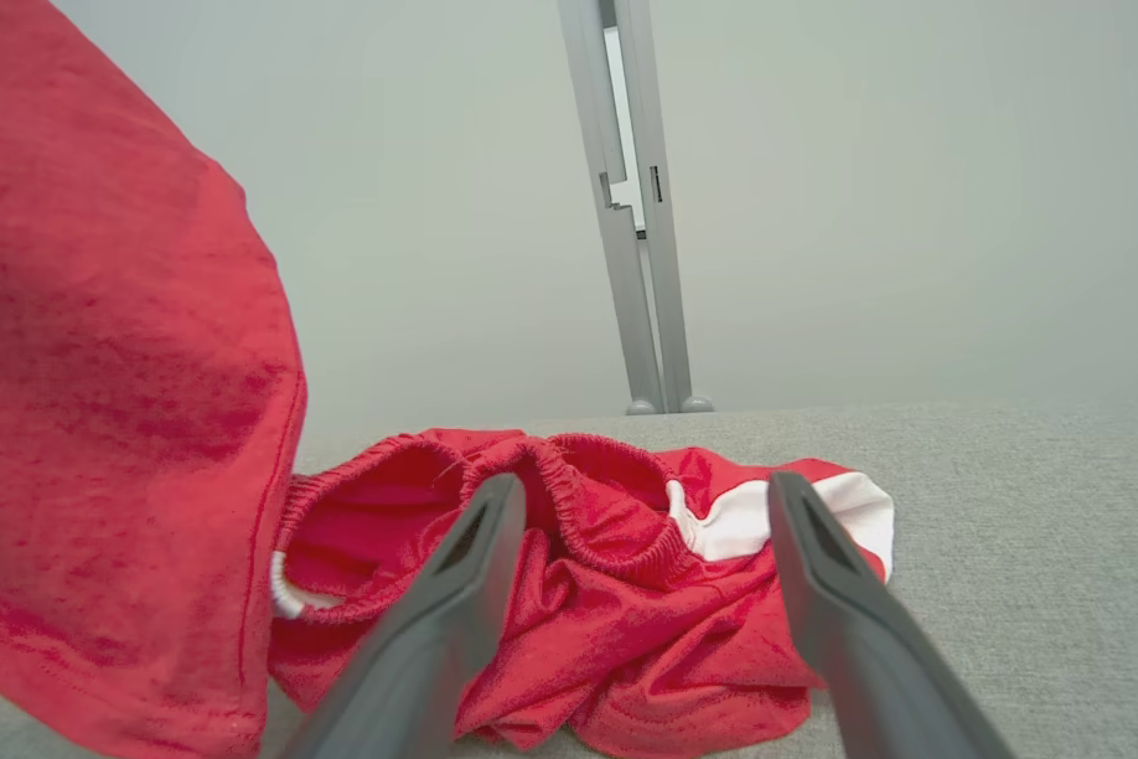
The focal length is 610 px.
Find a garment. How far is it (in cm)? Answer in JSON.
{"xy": [622, 669], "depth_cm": 20.4}
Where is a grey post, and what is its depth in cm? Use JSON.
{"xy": [640, 247], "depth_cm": 67.1}
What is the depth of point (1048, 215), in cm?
56.4
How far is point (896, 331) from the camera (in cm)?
64.9
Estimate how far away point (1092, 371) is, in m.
0.622
